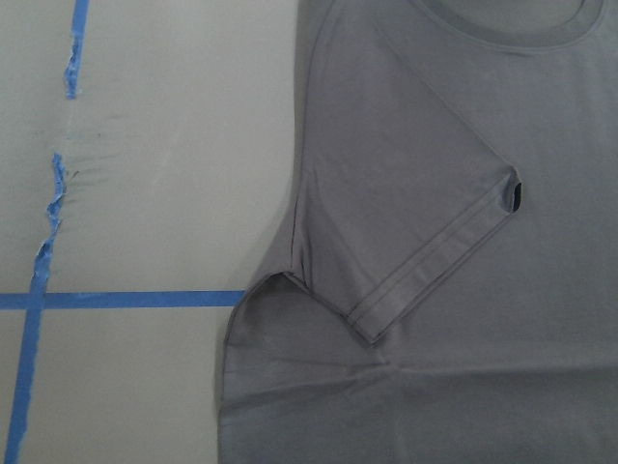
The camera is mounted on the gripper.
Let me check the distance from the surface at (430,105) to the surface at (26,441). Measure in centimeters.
around 34.7 cm
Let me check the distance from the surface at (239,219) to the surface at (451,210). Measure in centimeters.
around 15.0 cm
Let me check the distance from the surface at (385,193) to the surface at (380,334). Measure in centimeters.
around 9.9 cm
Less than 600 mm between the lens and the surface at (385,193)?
yes
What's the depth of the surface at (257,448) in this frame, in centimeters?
around 26.2 cm
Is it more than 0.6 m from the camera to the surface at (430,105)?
no
